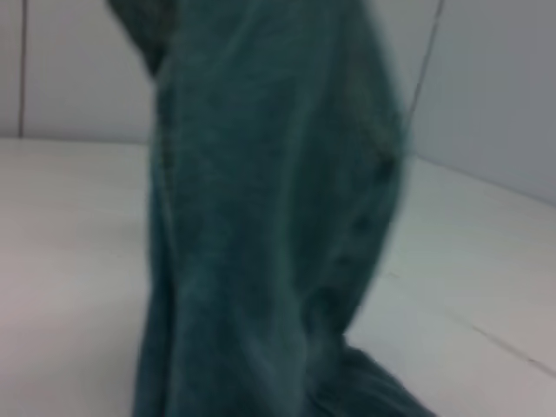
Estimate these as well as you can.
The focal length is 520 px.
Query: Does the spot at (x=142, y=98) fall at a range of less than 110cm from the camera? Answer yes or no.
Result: Yes
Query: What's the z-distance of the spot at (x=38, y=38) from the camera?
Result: 62.9cm.
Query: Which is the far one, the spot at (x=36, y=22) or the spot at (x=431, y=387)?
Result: The spot at (x=36, y=22) is further away.
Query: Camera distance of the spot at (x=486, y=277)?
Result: The spot at (x=486, y=277) sits about 54.2cm away.
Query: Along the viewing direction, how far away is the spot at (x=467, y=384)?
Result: I'd estimate 34.0cm.
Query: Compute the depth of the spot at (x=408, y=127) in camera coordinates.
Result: The spot at (x=408, y=127) sits about 106.7cm away.
